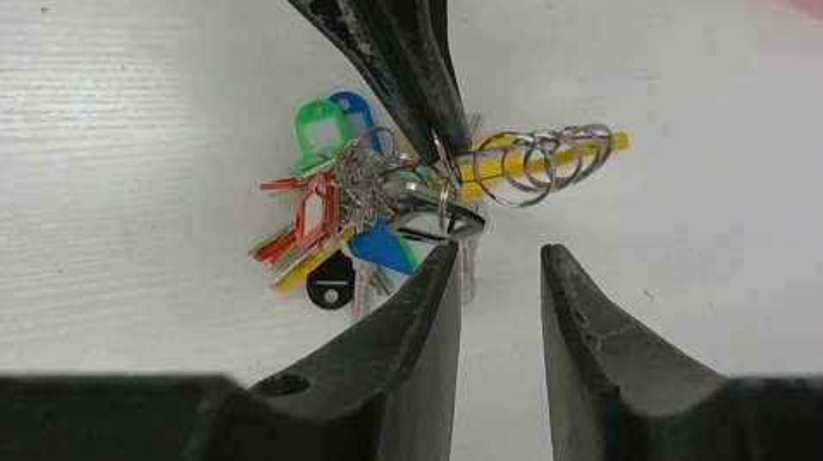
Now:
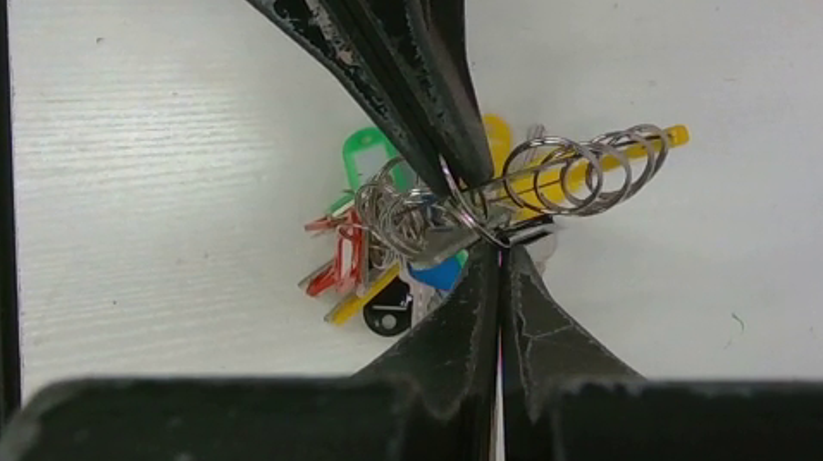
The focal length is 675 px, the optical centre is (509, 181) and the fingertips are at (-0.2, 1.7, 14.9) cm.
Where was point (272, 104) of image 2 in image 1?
[222, 81]
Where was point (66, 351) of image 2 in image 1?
[8, 319]
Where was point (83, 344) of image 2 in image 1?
[26, 312]
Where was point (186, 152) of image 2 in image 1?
[135, 125]
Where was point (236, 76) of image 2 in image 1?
[185, 53]
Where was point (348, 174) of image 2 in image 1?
[301, 145]
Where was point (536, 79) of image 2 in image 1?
[475, 69]
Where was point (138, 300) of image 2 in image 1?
[84, 269]
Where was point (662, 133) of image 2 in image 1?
[612, 135]
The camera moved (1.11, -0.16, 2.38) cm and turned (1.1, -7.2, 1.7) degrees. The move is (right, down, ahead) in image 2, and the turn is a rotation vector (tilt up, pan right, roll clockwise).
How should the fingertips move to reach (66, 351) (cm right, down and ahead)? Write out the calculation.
Match in image 1: (8, 319)
Lens distortion: small
With the camera's turn undone = (8, 319) rotated by (-1.1, 7.2, -1.7) degrees = (131, 334)
Parallax in x = 131 − 66 = 65 px
Pixels from centre = 131 − 509 = -378 px
Depth = (focal length × move right − pixels from centre × move ahead) / parallax = (675 × 1.11 − (-378) × 2.38) / 65 = (749.25 − (-899.64)) / 65 = 1648.89 / 65 = 25.4 cm
Right of the camera ≈ -16.9 cm
Down from the camera ≈ 6.5 cm
Offset = (right, down, depth) − fingertips = (-16.9, 6.5, 25.4) − (-0.2, 1.7, 14.9) = (-16.7, 4.8, 10.5) cm
Is that point where the fingertips would close? no
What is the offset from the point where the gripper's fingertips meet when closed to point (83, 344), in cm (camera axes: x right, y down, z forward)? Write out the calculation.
Match in image 1: (26, 312)
Lens distortion: small
With the camera's turn undone = (26, 312) rotated by (-1.1, 7.2, -1.7) degrees = (147, 327)
Parallax in x = 147 − 83 = 64 px
Pixels from centre = 147 − 509 = -362 px
Depth = (focal length × move right − pixels from centre × move ahead) / parallax = (675 × 1.11 − (-362) × 2.38) / 64 = (749.25 − (-861.56)) / 64 = 1610.81 / 64 = 25.2 cm
Right of the camera ≈ -16.1 cm
Down from the camera ≈ 6.2 cm
Offset = (right, down, depth) − fingertips = (-16.1, 6.2, 25.2) − (-0.2, 1.7, 14.9) = (-15.9, 4.5, 10.3) cm
Is that point where the fingertips would close? no
